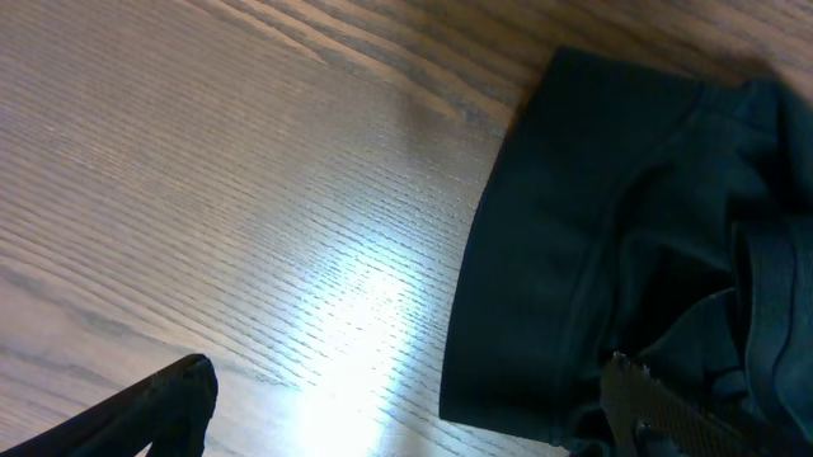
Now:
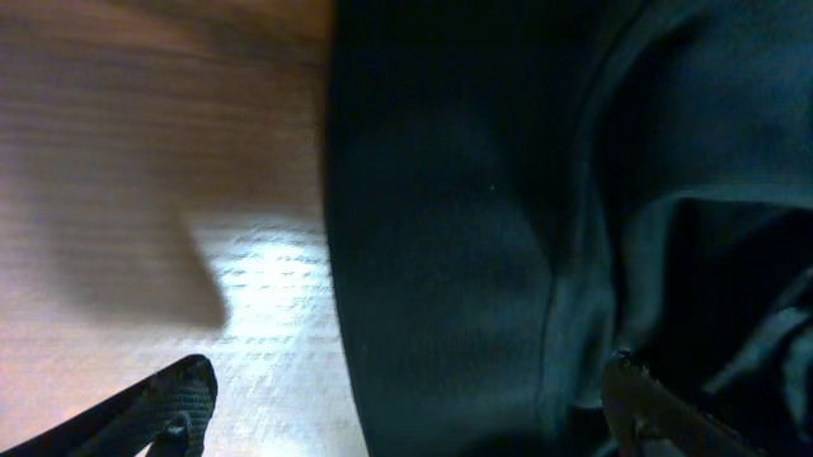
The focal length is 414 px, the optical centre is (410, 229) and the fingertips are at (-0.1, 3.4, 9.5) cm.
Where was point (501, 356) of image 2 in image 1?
[541, 317]
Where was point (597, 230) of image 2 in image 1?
[609, 250]
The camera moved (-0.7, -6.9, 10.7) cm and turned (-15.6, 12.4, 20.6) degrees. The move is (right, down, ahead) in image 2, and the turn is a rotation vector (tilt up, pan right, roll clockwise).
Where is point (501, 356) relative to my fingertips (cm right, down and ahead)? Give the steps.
In image 1: (541, 317)
Lens distortion: small
Without the rotation = (541, 317) rotated by (15.6, -12.4, -20.6) degrees = (450, 170)
Disparity in y = 170 - 356 = -186 px
Pixels from centre = 170 - 229 = -59 px
Depth = (focal length × move down - pixels from centre × move ahead) / disparity = (414 × (-6.9) - (-59) × 10.7) / (-186) = (-2856.6 - (-631.3)) / (-186) = -2225.3 / (-186) = 12.0 cm
Right of the camera = (x - centre x) × depth / focal length = (501 - 410) × 12.0 / 414 = 2.6 cm
Down from the camera = (y - centre y) × depth / focal length = (356 - 229) × 12.0 / 414 = 3.7 cm
From the fingertips = (right, down, depth) - fingertips = (2.6, 3.7, 12.0) - (-0.1, 3.4, 9.5) = (2.7, 0.3, 2.5) cm
If I closed now, would that point be between the fingertips? no
